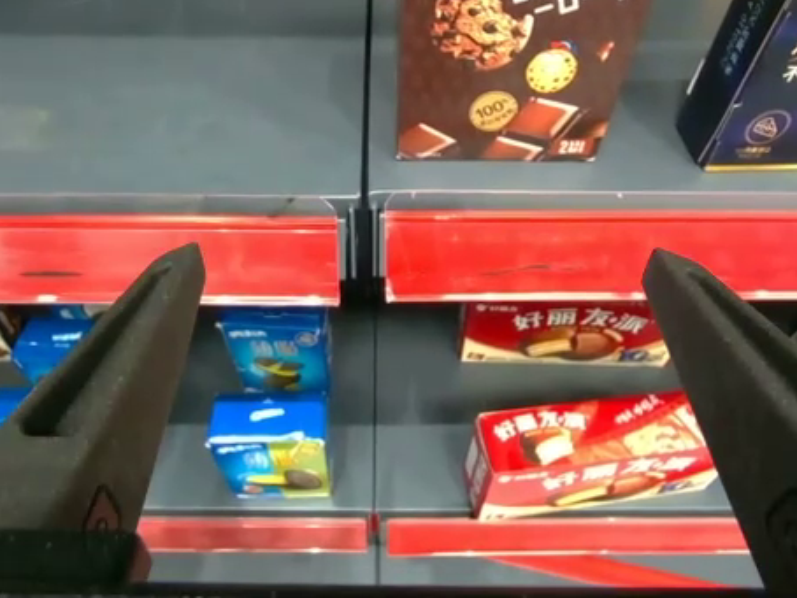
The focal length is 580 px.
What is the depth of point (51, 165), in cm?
26.5
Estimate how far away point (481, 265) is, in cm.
25.7
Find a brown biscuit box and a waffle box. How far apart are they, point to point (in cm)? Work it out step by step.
Brown biscuit box: at (520, 34), depth: about 21.9 cm
Waffle box: at (583, 455), depth: about 49.6 cm
Difference in the image plane: about 27.3 cm
Depth difference = 49.6 - 21.9 = 27.7 cm
Distance = sqrt(difference in the image plane^2 + depth difference^2) = sqrt(27.3^2 + 27.7^2) = 38.9 cm
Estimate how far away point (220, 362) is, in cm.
64.9
